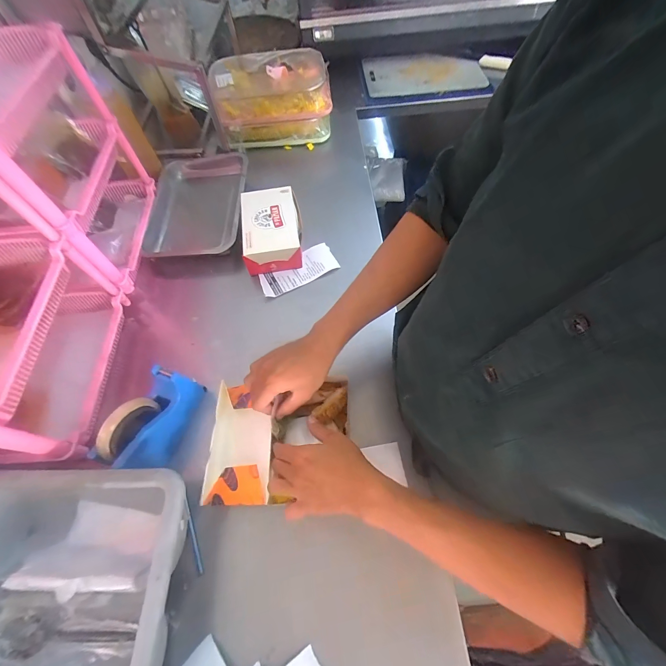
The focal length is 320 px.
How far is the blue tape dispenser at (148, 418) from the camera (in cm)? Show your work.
Opposite edges: (174, 372), (123, 468)
Real span ≈ 16.5 cm
Apparent span = √((174 - 123)² + (468 - 372)²) = 109 px
Distance from the camera = focal length × real span / apparent span = 320 × 16.5 / 109 = 48.4 cm
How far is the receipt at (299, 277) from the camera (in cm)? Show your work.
Opposite edges: (262, 289), (332, 254)
Real span ≈ 16.3 cm
Apparent span = √((332 - 262)² + (289 - 254)²) = 78 px
Distance from the camera = focal length × real span / apparent span = 320 × 16.3 / 78 = 66.9 cm
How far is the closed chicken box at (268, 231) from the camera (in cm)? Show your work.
Opposite edges: (271, 188), (271, 272)
Real span ≈ 17.7 cm
Apparent span = 272 - 188 = 84 px
Distance from the camera = focal length × real span / apparent span = 320 × 17.7 / 84 = 67.4 cm
